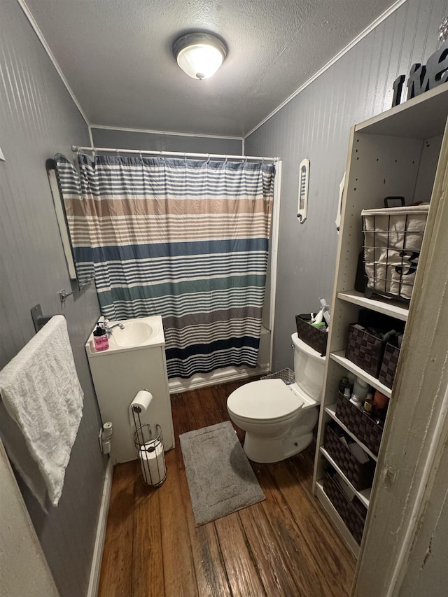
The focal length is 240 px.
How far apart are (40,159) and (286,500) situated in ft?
6.89

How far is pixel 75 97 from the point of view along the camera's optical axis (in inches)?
62.7

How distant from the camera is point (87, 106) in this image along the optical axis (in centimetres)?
172

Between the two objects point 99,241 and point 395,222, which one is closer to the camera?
point 395,222

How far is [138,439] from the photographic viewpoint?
156 centimetres

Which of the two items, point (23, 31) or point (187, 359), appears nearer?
point (23, 31)

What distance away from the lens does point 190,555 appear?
1.17 meters

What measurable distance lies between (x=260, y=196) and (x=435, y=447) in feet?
6.46

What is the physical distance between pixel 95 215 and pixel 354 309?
1748 millimetres

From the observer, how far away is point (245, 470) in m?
1.56

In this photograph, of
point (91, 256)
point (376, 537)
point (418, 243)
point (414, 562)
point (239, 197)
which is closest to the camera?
point (414, 562)

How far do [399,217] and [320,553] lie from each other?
1.53 meters

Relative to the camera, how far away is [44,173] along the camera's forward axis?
104 centimetres

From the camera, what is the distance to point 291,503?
137cm

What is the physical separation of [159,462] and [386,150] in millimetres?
1933

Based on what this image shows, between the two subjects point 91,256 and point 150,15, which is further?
point 91,256

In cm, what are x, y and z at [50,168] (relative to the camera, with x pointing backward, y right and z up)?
(-110, -79, 59)

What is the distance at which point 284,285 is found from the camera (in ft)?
6.80

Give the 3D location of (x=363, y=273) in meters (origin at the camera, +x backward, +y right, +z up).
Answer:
(-1.02, 0.59, 0.11)

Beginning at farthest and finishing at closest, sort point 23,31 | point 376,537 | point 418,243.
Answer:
point 23,31 → point 418,243 → point 376,537

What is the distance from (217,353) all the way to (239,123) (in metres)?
2.06

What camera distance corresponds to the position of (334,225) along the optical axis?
1.46m

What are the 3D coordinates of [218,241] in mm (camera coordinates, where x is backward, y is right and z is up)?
(-2053, -50, 480)
